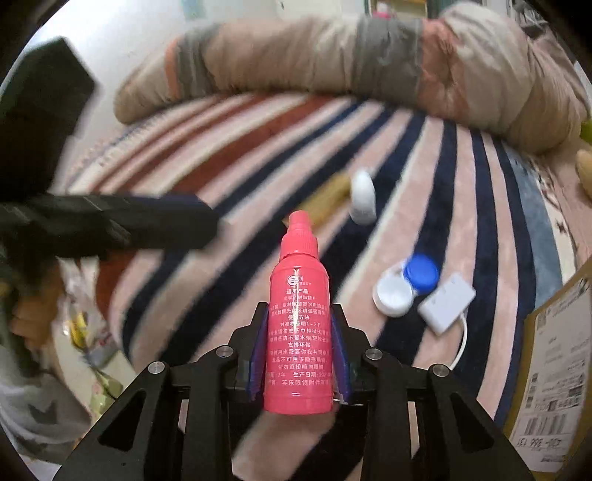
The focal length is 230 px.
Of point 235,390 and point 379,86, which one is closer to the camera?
point 235,390

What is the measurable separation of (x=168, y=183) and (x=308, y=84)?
1.334ft

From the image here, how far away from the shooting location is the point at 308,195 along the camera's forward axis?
23.6cm

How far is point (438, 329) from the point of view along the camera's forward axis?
13.1cm

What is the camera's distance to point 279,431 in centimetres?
11.4

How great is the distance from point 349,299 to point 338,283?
1.5 cm

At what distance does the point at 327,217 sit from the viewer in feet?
0.698

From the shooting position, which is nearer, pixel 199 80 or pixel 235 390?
pixel 235 390

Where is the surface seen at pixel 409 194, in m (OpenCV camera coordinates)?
(0.127, -0.065, 0.226)

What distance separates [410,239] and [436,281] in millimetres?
53

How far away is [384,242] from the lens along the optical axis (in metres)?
0.192

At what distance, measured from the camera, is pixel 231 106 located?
1.500 ft

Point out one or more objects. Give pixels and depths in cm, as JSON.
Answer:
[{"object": "small white bottle", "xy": [362, 197], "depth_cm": 20.2}, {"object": "striped blanket", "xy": [426, 207], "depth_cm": 21.2}, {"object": "pink spray bottle", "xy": [299, 318], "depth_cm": 9.6}, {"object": "white adapter", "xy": [445, 301], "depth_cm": 13.5}]

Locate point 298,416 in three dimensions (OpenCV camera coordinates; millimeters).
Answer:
(2, 105, 119)

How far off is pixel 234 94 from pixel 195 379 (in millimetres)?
701

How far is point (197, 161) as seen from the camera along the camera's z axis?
30.7 cm

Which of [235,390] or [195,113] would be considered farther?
[195,113]

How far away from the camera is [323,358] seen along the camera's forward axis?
0.087m
